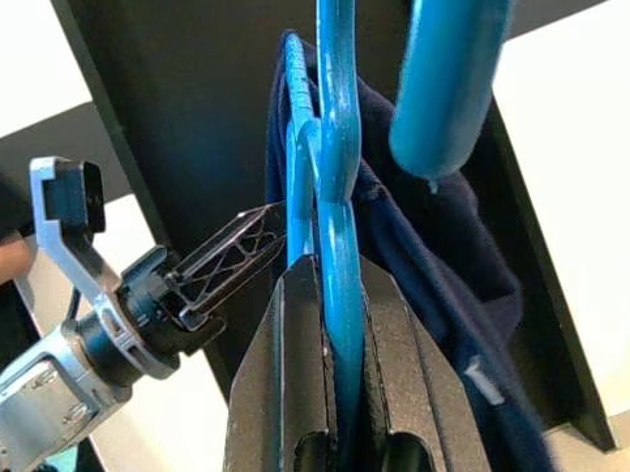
Can you see whether the surface at <511, 193> or the surface at <312, 428> is farther from the camera?
The surface at <511, 193>

Tell me: the surface at <626, 7> or the surface at <493, 284>, which is nearer the camera?
The surface at <493, 284>

The surface at <65, 14> and the surface at <116, 326>: which one is nearer to the camera?
The surface at <116, 326>

What's the camera depth reading for the surface at <121, 154> (cm)?
107 cm

